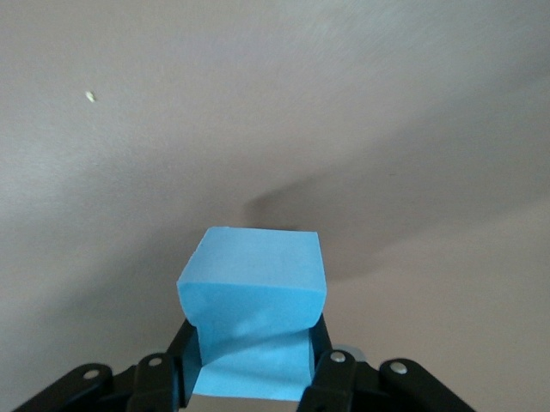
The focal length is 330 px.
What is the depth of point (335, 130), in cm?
20.8
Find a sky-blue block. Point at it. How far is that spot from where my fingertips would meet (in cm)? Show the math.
Where the fingertips would meet: at (255, 328), depth ≈ 16.4 cm
Sky-blue block: at (253, 285), depth ≈ 13.3 cm
Ahead = object depth - fingertip depth = 13.3 - 16.4 = -3.1 cm
Right of the fingertips ≈ 0.1 cm
Down from the fingertips ≈ -2.9 cm
Total distance = √(ahead² + right² + down²) = √((-3.1)² + 0.1² + (-2.9)²) = 4.2 cm
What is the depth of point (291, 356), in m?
0.146
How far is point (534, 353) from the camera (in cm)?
26.8
